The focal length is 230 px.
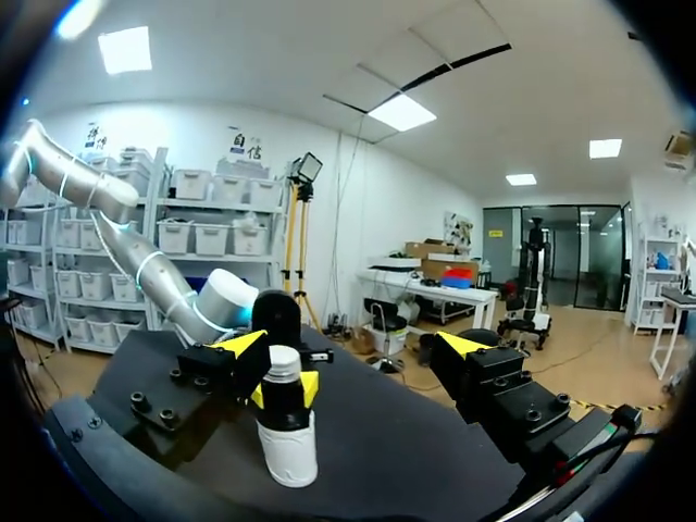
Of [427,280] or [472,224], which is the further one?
[472,224]

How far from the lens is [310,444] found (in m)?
0.177

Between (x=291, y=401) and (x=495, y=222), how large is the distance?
5.279 meters

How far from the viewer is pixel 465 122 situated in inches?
75.90

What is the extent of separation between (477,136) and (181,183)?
303.7 cm

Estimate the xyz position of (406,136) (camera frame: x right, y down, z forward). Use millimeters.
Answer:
(640, -1536, 2498)

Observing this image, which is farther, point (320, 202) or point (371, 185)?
point (371, 185)

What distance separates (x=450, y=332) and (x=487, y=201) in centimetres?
335.1

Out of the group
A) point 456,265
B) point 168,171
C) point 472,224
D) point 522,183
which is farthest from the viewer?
point 472,224

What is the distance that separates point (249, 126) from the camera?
6.256 ft

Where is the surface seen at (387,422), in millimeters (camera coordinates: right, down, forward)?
(59, 286, 328)

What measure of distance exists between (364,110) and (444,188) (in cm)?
222.3

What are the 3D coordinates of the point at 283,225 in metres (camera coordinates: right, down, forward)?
(-0.597, -0.292, 1.844)

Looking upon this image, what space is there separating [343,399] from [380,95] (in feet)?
7.441

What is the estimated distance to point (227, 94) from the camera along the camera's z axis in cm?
152.8

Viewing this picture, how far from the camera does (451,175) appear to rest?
3.566m

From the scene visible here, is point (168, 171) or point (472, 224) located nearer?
point (168, 171)

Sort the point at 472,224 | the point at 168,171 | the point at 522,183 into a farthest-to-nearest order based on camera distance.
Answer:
the point at 472,224, the point at 522,183, the point at 168,171

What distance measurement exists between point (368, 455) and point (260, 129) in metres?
2.599

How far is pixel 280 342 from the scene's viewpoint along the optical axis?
272 mm

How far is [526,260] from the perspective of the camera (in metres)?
2.163

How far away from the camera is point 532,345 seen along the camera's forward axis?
189.8cm

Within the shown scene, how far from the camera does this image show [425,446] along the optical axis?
257mm
